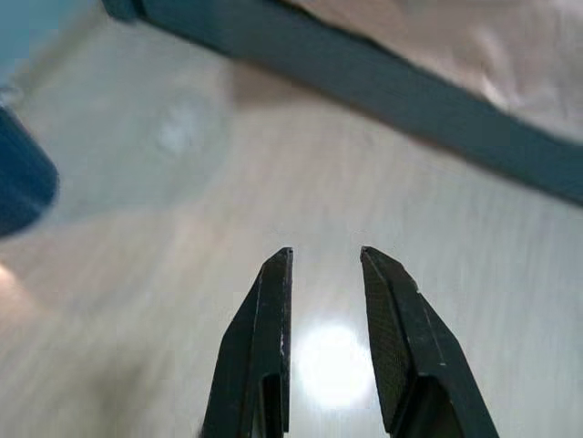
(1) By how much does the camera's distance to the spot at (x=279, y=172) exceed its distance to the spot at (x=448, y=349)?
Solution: 0.815 m
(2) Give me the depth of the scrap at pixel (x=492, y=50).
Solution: 0.610 m
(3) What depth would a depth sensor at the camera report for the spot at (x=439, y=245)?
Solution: 0.845 m
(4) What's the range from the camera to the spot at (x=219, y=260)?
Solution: 0.799 m
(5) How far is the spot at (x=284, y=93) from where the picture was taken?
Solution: 0.986 m
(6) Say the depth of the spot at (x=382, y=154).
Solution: 0.934 m
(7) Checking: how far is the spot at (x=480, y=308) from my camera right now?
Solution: 0.788 m
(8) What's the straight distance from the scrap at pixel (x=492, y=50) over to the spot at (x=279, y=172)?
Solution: 0.485 m
